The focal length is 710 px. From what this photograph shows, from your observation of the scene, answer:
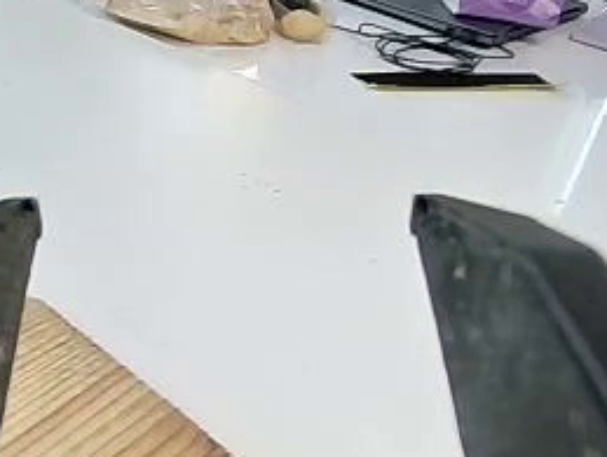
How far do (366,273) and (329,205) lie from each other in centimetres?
6.9

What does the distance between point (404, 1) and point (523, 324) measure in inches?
33.49

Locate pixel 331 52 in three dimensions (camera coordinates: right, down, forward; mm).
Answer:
(28, -175, 699)

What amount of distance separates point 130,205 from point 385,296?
152mm

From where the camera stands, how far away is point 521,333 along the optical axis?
0.242ft

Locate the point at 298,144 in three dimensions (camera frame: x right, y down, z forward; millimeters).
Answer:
(-4, -61, 509)

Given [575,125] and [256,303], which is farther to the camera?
[575,125]

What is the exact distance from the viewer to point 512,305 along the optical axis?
7.6 centimetres

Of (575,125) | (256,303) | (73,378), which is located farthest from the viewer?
(575,125)

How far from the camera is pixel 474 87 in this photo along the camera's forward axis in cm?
68.1

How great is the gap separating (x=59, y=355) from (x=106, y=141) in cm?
22.5

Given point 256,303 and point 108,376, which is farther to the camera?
point 256,303

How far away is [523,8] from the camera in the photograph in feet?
2.702

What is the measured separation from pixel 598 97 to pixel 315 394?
1.790 feet

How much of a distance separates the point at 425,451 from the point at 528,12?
2.174 ft

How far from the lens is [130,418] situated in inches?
9.72

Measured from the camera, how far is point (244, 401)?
29.8 cm

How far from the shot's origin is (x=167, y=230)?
38.8 centimetres

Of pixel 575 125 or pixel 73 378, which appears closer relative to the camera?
pixel 73 378

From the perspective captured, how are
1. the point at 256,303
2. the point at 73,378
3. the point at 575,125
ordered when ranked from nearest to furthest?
the point at 73,378 → the point at 256,303 → the point at 575,125

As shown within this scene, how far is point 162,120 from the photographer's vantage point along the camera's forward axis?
0.503 m

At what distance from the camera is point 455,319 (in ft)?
0.300

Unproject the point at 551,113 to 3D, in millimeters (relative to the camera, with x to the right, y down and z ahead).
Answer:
(223, -105, 655)
